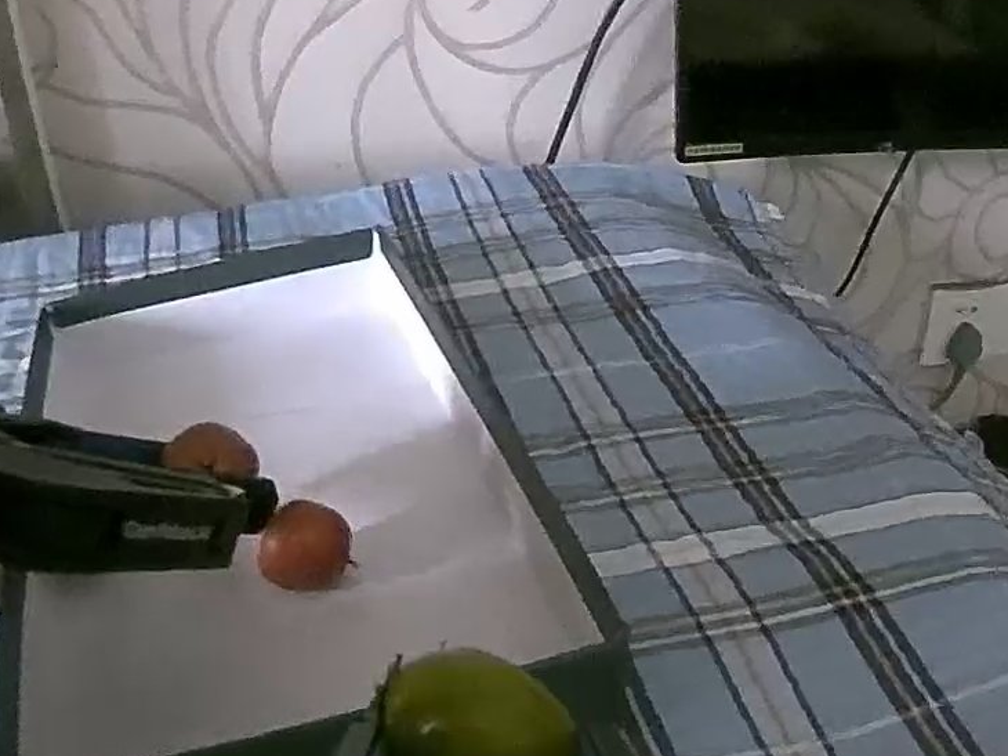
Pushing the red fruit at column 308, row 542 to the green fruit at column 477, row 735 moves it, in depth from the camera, closer
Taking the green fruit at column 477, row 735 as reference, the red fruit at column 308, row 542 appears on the left side in the photo.
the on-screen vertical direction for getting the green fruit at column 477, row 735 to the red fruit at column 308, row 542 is up
